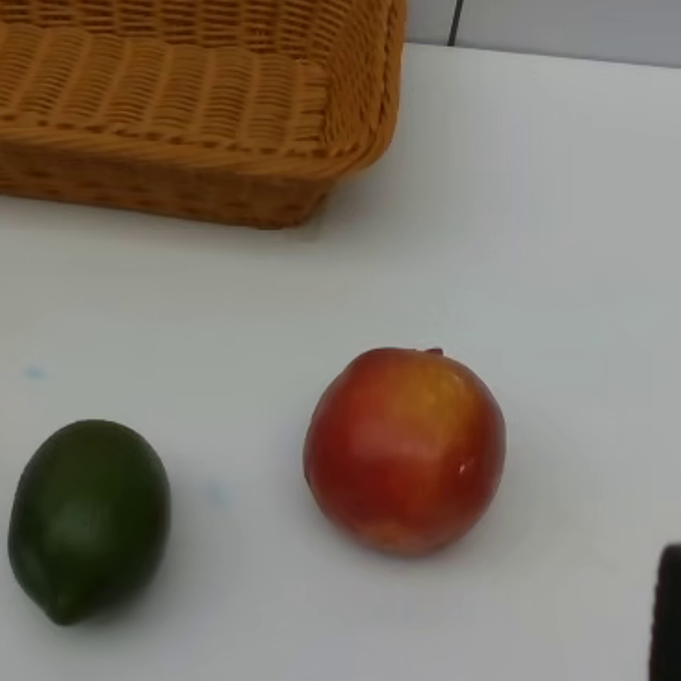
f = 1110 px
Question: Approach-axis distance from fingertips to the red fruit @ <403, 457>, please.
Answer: The red fruit @ <403, 457>: 254 mm.

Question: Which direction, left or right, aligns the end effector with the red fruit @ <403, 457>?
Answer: Right, no doubt.

